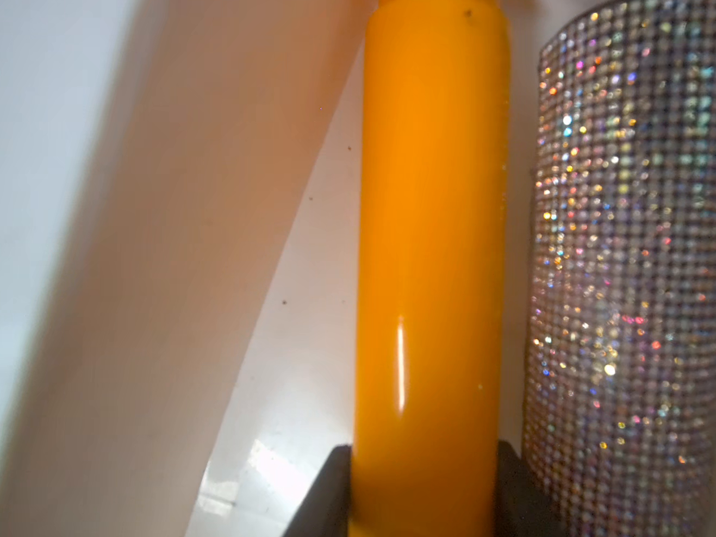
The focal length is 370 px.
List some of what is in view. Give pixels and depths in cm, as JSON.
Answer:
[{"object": "microphone", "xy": [636, 258], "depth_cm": 6.3}]

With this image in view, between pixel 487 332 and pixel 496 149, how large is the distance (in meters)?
0.037

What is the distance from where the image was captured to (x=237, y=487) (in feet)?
0.427

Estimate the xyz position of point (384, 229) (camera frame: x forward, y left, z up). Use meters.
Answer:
(0.076, -0.006, 0.008)

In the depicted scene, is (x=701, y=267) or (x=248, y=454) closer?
(x=701, y=267)

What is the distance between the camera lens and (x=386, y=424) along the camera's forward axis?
0.075m

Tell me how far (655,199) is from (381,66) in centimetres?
6.0

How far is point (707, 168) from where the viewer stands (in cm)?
5.9

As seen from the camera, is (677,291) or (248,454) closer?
(677,291)

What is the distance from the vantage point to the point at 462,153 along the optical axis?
71 millimetres

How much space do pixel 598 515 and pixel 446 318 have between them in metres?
0.049

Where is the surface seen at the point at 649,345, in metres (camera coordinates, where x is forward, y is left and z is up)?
(0.063, -0.057, -0.014)

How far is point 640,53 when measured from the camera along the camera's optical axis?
6.1 cm

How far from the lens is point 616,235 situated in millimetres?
65

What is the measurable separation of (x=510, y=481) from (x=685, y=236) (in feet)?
0.191

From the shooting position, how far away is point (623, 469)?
2.59 inches

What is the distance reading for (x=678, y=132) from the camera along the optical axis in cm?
5.9
